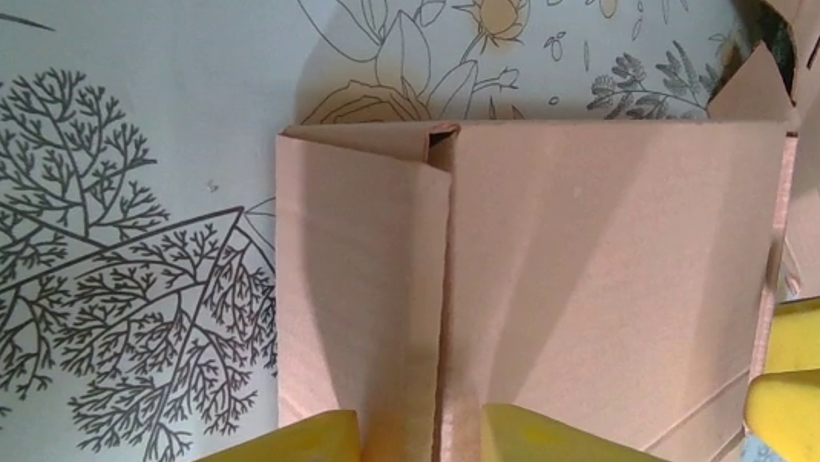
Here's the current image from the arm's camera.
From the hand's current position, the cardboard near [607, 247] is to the right.
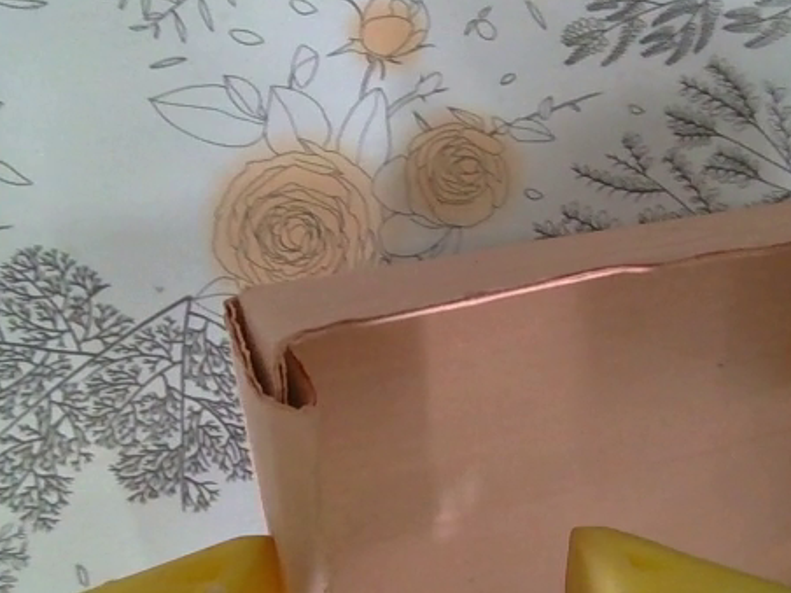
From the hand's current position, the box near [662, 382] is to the right.
